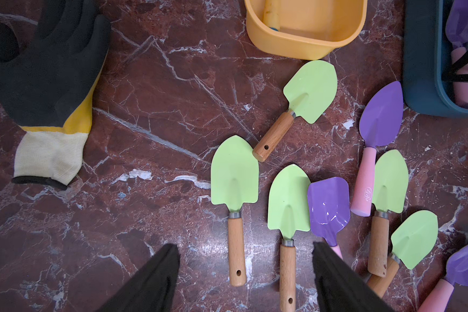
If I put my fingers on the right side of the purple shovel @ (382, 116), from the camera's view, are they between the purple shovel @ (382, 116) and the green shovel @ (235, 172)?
No
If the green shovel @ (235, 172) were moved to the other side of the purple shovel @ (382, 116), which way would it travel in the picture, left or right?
Right
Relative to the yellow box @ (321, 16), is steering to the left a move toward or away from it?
Away from
